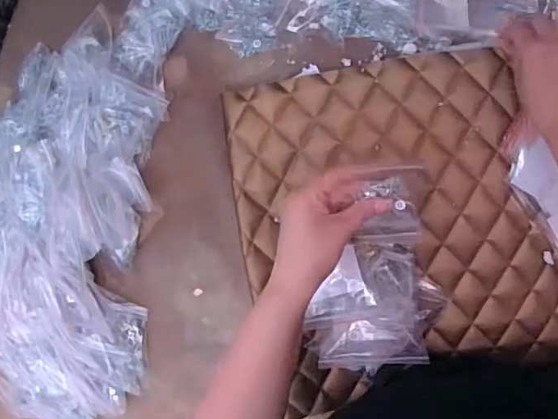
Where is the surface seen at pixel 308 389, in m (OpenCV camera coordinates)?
(0.033, 0.225, 0.606)

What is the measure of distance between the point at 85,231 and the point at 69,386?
0.782 ft

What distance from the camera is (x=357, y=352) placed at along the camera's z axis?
542 mm

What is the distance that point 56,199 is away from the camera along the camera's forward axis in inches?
25.73

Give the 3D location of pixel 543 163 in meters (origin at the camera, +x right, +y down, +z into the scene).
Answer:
(0.293, -0.056, 0.508)

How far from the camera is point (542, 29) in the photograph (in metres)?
0.432

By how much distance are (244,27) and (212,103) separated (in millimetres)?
101

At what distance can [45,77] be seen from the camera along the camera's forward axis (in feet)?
2.181

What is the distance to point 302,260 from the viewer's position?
0.427 metres

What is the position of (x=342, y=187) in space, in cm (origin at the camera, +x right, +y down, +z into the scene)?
(5.7, -2.0, 45.0)

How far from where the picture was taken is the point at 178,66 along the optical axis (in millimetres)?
628

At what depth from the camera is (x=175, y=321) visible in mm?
692

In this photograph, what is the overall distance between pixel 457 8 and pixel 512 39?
0.272 ft

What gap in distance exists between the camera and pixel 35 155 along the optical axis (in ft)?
2.176

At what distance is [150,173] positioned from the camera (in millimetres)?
674
